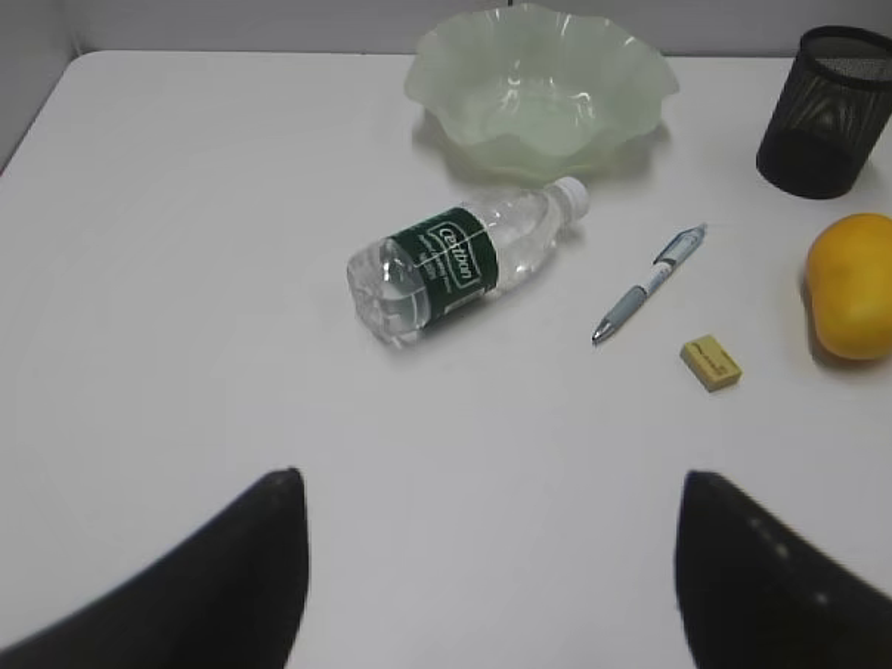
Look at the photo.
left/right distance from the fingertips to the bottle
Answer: Looks like 0.002 m left.
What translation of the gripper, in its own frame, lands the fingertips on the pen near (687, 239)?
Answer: Move the gripper 0.147 m right, 0.052 m down and 0.407 m forward.
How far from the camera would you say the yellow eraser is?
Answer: The camera is 0.444 m from the yellow eraser.
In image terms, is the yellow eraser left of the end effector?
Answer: no
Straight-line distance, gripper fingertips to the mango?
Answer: 0.404 m in a straight line.
